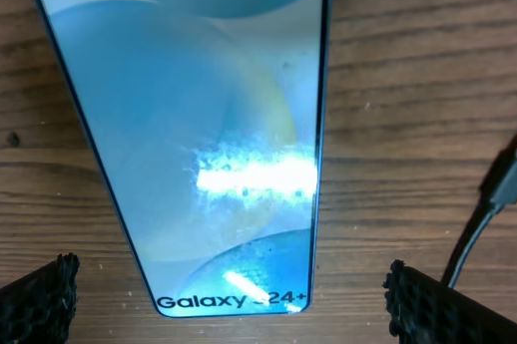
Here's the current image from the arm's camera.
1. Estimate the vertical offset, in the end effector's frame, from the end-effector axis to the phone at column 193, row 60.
Move the gripper 0.059 m up.
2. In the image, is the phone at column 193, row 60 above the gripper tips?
Yes.
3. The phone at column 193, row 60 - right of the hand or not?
No.
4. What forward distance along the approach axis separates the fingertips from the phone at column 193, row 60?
0.020 m in the pointing direction.
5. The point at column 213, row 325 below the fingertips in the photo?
Yes.
